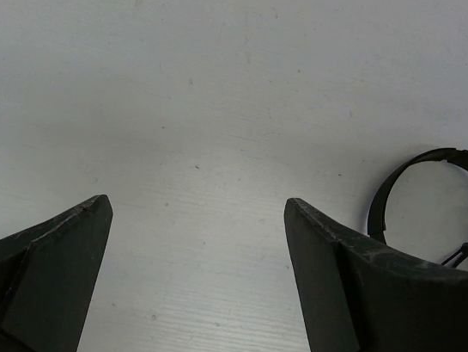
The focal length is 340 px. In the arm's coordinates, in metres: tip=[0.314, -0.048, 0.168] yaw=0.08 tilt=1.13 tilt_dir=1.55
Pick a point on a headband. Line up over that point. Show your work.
Headband: at (446, 153)
Going straight down, the gripper lands at: (165, 226)
Offset right in the image ≈ 0.287 m
Offset up in the image ≈ 0.077 m
Image right, in the arm's axes = (cos(yaw), sin(yaw)) = (cos(0.08), sin(0.08)) = (0.997, 0.080)
Image up, in the arm's axes = (-sin(yaw), cos(yaw)) = (-0.080, 0.997)
Move = offset right × image right + offset up × image up = 0.287 × (0.997, 0.080) + 0.077 × (-0.080, 0.997) = (0.280, 0.100) m
Target = tip + move = (0.314, -0.048) + (0.280, 0.100) = (0.594, 0.052) m
Distance to move = √(0.280² + 0.100²) = 0.297 m
Already lined up (within 0.02 m)? 0.297 ≥ 0.02, so no
